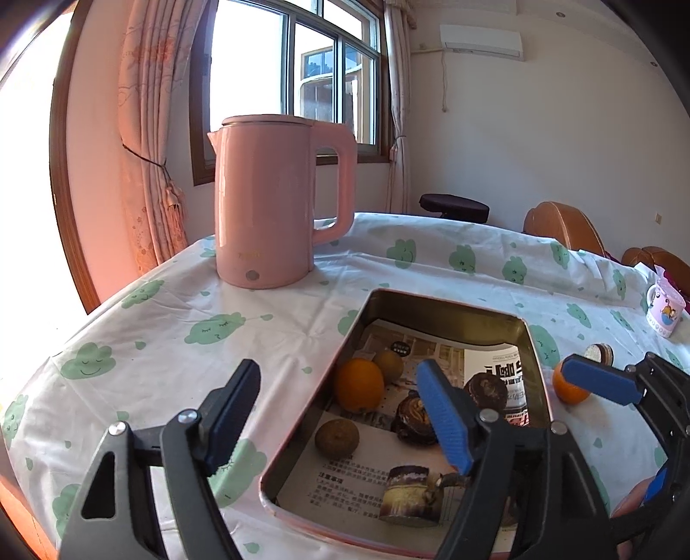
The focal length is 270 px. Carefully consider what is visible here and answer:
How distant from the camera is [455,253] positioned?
374 mm

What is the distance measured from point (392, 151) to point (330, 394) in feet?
7.706

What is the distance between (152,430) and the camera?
6.3 centimetres

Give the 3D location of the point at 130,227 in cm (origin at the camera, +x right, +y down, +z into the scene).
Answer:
(-66.3, -21.5, 63.2)

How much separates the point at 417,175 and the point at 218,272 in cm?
245.4

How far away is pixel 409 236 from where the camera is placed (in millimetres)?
392

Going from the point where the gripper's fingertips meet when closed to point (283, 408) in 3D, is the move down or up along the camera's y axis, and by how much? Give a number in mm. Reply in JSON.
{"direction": "down", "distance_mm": 48}

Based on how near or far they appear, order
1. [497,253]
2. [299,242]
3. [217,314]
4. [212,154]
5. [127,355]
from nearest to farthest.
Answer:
[127,355]
[217,314]
[299,242]
[497,253]
[212,154]

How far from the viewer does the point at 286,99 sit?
1.105 meters

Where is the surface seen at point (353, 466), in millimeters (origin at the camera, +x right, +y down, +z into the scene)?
(10, 106, 138)

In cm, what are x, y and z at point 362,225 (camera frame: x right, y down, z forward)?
(4.1, -11.0, 40.9)

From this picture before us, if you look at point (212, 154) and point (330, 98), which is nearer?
point (212, 154)

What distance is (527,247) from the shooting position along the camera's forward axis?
0.357m

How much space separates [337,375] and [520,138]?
2.622m

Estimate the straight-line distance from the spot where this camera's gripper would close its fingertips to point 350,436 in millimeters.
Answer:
48

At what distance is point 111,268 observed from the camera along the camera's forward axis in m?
0.641

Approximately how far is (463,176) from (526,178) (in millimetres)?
627

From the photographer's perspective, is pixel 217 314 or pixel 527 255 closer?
pixel 217 314

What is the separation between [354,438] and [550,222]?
1.715 m

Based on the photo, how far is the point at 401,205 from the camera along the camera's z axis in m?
2.231

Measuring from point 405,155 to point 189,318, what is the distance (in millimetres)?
2309

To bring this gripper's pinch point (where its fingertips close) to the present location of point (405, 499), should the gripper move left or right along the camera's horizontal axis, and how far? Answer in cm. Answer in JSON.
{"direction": "right", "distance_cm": 3.4}

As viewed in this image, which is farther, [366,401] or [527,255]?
[527,255]

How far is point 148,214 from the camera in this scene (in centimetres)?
63.0

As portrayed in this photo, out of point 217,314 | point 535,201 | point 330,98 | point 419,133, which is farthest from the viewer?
point 419,133

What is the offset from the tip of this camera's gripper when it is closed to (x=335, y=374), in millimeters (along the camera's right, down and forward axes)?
(-1, 19, 40)

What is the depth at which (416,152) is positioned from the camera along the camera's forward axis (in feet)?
7.211
